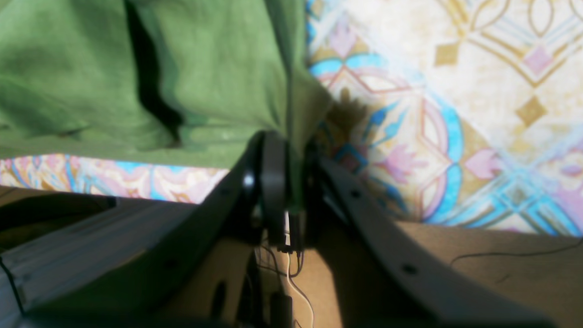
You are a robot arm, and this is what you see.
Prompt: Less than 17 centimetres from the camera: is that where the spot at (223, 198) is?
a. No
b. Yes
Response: b

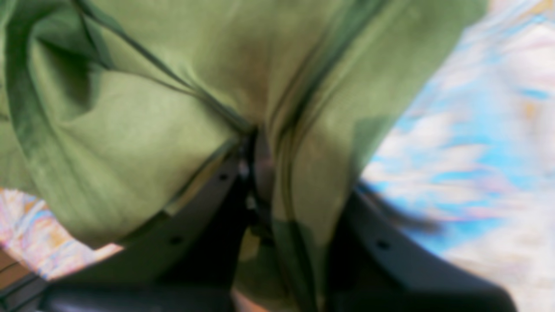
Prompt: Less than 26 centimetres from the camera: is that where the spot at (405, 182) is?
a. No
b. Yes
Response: b

